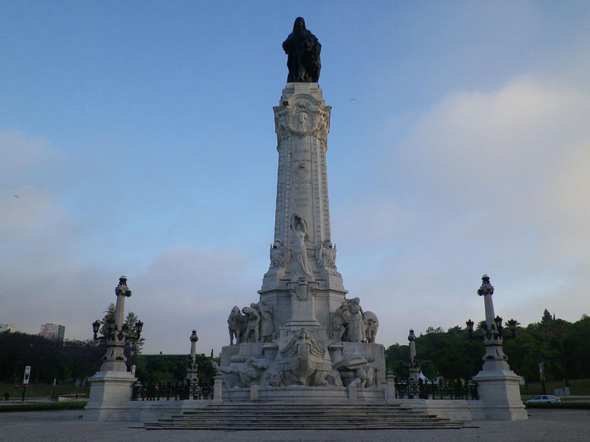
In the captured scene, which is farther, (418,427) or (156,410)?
(156,410)

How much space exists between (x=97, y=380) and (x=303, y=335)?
9.31 metres

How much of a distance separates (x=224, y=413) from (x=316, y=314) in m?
9.56

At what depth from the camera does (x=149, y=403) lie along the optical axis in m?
19.9

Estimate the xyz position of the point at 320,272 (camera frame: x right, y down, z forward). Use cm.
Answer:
(147, 298, 2691)

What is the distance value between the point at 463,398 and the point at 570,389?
145ft

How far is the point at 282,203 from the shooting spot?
29.3 m

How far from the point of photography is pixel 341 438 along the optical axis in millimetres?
12210

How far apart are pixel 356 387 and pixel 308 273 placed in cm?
701

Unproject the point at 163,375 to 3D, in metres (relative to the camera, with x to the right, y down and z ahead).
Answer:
(-20.45, 24.06, 72.94)

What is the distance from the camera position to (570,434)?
41.6 ft

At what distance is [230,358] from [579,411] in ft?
62.9

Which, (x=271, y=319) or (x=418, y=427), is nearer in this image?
(x=418, y=427)

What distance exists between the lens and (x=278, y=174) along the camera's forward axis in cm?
3054

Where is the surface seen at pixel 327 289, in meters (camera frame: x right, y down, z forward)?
(1.86, 3.87, 26.26)

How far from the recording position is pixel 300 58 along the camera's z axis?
3396 centimetres

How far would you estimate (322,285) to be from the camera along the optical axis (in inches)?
1042

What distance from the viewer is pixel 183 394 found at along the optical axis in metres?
21.2

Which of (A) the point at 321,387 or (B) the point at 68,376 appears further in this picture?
(B) the point at 68,376

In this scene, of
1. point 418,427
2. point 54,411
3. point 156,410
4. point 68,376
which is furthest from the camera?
point 68,376

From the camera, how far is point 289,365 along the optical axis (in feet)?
70.0

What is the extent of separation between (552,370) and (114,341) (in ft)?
208

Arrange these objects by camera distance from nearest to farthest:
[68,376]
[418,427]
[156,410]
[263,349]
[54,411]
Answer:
1. [418,427]
2. [156,410]
3. [263,349]
4. [54,411]
5. [68,376]
